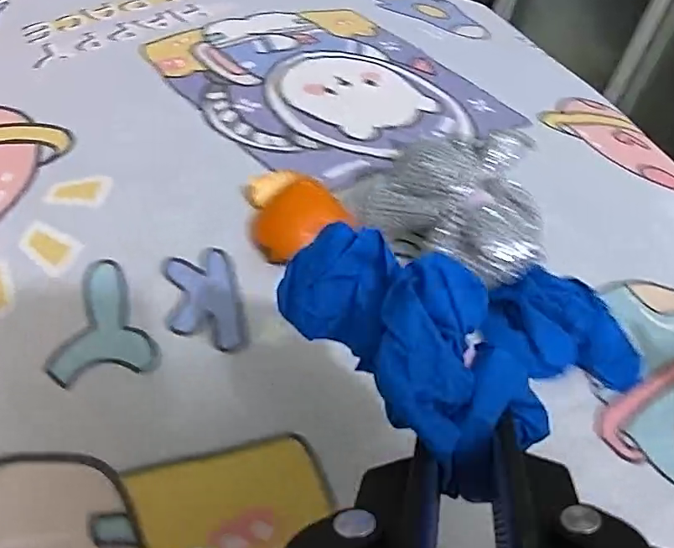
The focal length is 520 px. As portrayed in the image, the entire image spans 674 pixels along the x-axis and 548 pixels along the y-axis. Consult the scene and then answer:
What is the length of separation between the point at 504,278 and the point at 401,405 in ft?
0.431

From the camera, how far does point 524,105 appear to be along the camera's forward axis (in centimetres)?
44.0

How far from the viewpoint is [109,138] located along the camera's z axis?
11.73 inches

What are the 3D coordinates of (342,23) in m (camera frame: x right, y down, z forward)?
(-0.006, -0.254, 0.485)

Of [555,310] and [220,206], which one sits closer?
[555,310]

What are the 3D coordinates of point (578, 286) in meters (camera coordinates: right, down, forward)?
(0.112, 0.005, 0.221)

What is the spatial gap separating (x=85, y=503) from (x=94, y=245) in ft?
0.421

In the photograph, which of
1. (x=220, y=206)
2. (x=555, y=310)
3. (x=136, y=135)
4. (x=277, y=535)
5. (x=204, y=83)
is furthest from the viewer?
(x=204, y=83)

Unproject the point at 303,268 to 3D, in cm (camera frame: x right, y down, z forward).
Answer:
(-0.8, -0.1, 11.8)

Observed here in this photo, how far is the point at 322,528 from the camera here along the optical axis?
0.076m

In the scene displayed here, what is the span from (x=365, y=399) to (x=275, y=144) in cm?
18.4

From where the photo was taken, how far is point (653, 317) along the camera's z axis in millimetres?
264

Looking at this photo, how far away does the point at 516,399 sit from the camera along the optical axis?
0.359ft

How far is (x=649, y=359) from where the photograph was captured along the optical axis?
0.781 ft

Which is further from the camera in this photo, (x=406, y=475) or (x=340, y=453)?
(x=340, y=453)

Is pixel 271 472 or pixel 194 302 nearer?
pixel 271 472

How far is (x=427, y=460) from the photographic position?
0.093 meters

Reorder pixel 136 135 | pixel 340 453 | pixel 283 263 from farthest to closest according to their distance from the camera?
1. pixel 136 135
2. pixel 283 263
3. pixel 340 453

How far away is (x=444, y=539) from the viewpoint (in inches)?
6.46

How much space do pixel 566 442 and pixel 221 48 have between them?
0.391 m

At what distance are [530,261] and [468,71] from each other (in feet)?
1.042

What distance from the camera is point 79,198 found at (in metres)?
0.259

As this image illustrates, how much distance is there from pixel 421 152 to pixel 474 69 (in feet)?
0.937
